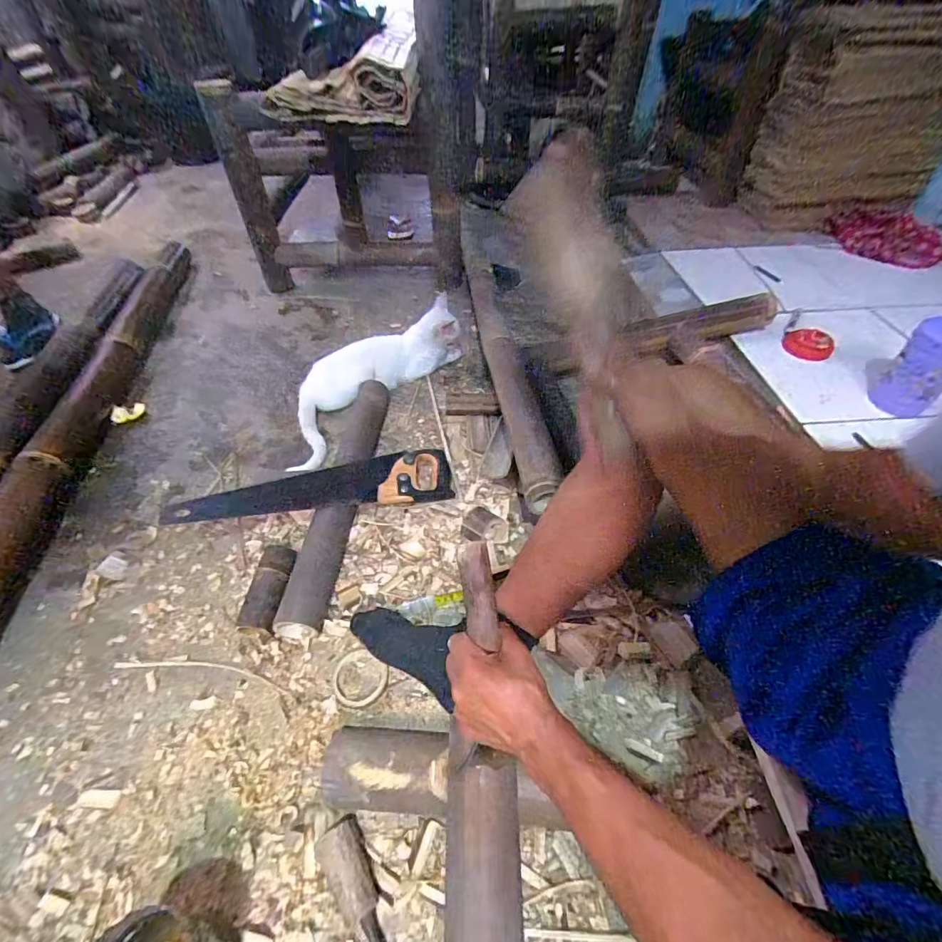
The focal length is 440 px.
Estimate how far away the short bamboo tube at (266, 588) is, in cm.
68.6
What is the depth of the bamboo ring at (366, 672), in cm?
61.8
